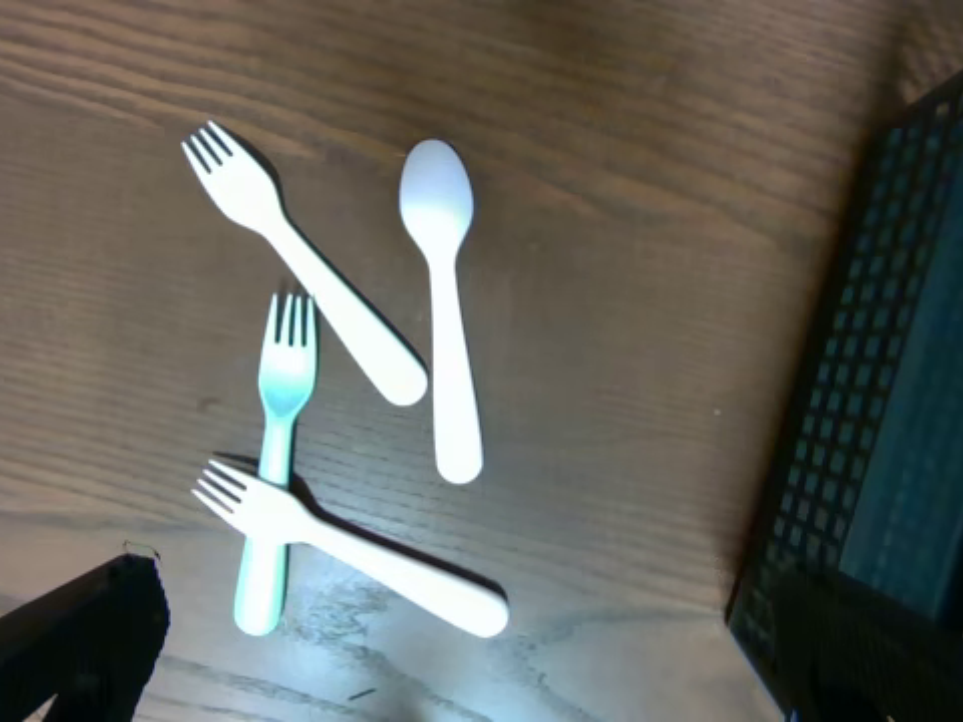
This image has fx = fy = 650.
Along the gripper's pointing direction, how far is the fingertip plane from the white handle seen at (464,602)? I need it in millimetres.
The white handle seen at (464,602): 159 mm.

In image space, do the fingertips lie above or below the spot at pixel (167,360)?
In the photo, the fingertips are below the spot at pixel (167,360).

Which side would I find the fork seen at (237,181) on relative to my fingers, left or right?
Left, judging by the image.

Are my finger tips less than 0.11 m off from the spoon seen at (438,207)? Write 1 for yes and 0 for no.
0

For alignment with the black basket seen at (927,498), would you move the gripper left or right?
I'm going with right.

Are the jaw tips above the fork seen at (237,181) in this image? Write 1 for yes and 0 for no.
0.

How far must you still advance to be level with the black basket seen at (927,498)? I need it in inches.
7.3 in in the pointing direction.

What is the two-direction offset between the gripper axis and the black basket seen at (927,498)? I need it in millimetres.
Move 231 mm right and 128 mm down.

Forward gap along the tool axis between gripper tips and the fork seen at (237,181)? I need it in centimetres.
About 23.1 cm.

